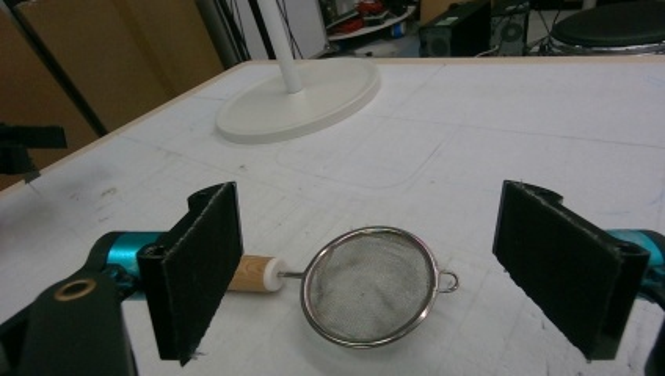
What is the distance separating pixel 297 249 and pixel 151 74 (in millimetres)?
2035

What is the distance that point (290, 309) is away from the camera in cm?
18.4

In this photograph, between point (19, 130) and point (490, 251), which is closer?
point (490, 251)

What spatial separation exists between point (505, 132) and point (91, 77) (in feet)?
6.635

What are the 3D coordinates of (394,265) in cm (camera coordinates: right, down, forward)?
(3.4, 4.2, 18.4)

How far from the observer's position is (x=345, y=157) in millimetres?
291

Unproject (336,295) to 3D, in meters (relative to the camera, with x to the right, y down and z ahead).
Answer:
(0.002, 0.057, 0.180)

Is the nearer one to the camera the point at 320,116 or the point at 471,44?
the point at 320,116

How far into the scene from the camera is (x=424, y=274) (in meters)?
0.172

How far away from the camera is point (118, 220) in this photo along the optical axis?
0.307 meters

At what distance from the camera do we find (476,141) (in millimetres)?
260

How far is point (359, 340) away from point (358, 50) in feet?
9.420

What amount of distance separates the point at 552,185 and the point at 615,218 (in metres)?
0.036

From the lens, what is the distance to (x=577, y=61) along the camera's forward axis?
0.319 meters

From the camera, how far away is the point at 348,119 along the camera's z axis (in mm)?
345

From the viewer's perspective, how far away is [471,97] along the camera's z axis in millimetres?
317

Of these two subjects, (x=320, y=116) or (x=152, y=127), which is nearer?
(x=320, y=116)
